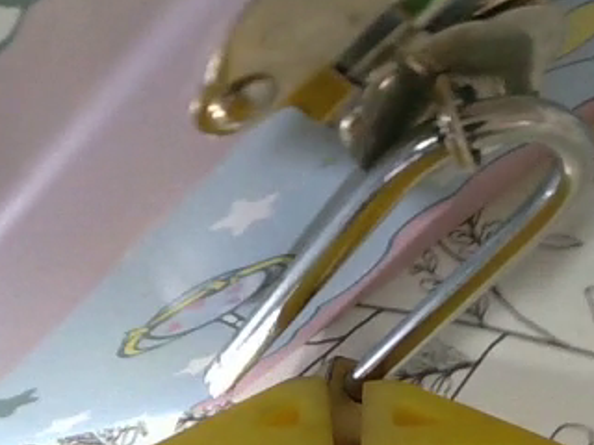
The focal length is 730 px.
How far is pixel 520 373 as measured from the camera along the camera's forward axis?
102 mm

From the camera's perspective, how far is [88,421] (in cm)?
10.9

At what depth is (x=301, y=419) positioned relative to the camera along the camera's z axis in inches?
3.25

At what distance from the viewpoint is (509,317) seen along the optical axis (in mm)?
103

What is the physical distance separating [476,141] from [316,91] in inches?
0.76

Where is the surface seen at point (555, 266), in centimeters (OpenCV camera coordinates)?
(3.6, 0.6, 10.0)

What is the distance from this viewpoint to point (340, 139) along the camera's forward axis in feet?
0.211

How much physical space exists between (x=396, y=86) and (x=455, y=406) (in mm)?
41

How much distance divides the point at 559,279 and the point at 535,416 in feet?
0.063

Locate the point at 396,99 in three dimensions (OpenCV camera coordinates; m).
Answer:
(0.009, -0.011, 0.061)

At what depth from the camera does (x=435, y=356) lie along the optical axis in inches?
4.33

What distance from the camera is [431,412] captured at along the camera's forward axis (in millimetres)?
82

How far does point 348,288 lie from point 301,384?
20 mm

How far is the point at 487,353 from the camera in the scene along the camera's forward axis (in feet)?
0.345

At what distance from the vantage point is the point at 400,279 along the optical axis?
0.114 metres

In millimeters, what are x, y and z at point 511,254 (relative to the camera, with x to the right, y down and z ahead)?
(28, 4, 96)
